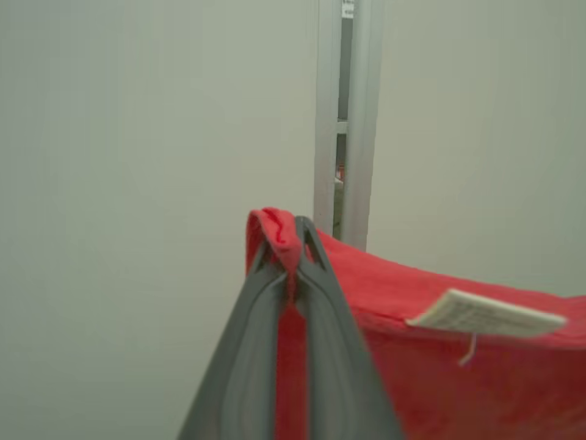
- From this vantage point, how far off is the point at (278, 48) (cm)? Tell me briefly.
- The point at (278, 48) has a depth from the camera of 35.5 cm.
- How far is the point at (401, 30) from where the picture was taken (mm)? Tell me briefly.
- The point at (401, 30) appears at a camera distance of 381 mm.
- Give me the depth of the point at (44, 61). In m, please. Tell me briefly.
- Along the camera's viewing axis, the point at (44, 61) is 0.303 m out.
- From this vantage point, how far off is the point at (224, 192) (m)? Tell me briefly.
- The range from the camera to the point at (224, 192) is 0.378 m.
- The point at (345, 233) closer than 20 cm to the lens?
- no
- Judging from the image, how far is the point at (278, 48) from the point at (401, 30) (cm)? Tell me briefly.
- The 3D distance between the point at (278, 48) and the point at (401, 30) comes to 16.5 cm.
